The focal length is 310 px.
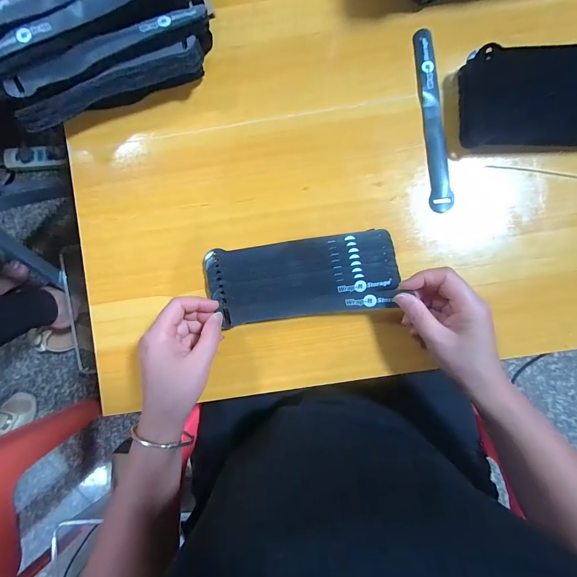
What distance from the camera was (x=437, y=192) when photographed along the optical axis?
0.343 metres

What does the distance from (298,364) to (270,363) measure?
0.030 meters

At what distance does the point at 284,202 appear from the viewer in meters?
0.340

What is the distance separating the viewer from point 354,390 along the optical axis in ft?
1.145

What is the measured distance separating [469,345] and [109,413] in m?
0.375

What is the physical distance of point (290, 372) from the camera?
0.341 meters

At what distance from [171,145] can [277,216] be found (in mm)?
147

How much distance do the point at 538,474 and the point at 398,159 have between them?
330 millimetres

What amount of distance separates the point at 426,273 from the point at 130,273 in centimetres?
30.8

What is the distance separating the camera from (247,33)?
36.7cm

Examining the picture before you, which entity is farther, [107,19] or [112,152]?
[112,152]

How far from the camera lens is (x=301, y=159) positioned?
0.341 metres

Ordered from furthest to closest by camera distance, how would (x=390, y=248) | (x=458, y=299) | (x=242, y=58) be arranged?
1. (x=242, y=58)
2. (x=390, y=248)
3. (x=458, y=299)

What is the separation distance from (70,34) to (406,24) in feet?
1.174

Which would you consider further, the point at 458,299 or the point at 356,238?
the point at 356,238

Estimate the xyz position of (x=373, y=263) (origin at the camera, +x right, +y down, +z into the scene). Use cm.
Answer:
(9.2, -2.7, 33.0)

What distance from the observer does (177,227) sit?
1.128ft

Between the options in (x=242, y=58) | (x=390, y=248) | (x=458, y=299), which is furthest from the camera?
(x=242, y=58)

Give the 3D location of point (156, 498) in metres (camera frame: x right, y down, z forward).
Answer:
(-0.111, 0.178, 0.260)

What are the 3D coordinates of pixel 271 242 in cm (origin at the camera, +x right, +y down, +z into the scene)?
(-1.8, -5.0, 33.7)

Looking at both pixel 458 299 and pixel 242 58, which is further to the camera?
pixel 242 58

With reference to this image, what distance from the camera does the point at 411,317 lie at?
289mm

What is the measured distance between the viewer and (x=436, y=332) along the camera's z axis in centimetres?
27.7
